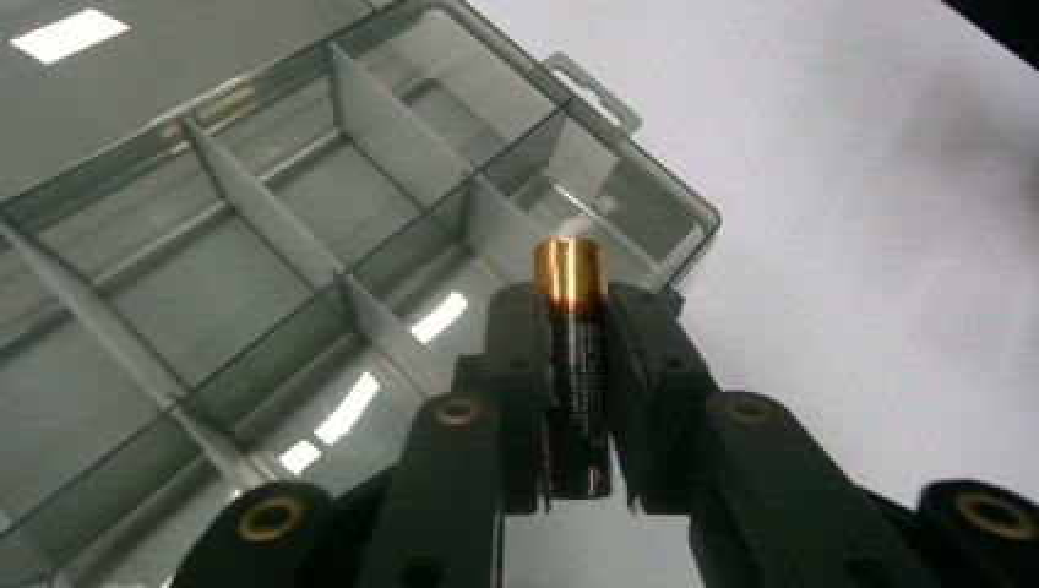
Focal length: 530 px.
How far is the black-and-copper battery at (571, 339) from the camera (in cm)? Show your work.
Actual size ≈ 4.7 cm
Endpoints: (566, 238), (580, 497)
Size in pixels = √((580 − 566)² + (497 − 238)²) = 259 px
Depth = focal length × actual size / size in pixels = 530 × 4.7 / 259 = 9.6 cm
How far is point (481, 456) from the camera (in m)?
0.061
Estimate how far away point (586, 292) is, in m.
0.099
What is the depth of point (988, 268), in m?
0.251
